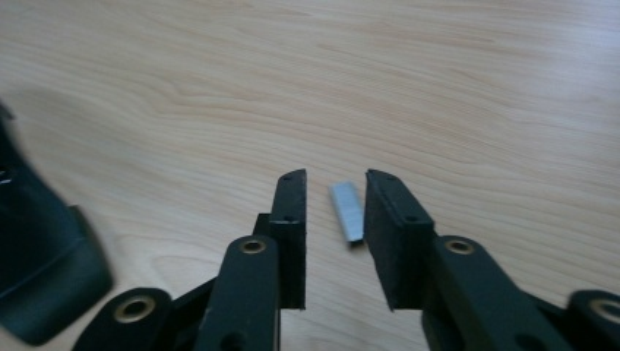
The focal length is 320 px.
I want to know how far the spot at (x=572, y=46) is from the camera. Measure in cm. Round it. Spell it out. Twenty-six centimetres
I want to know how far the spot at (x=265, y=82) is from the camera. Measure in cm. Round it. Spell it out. Twenty-six centimetres
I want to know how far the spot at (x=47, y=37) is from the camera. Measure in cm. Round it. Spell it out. Thirty-four centimetres
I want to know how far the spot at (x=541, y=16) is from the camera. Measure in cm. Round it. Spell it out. Thirty centimetres
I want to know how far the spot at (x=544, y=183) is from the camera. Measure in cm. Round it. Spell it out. Eighteen centimetres
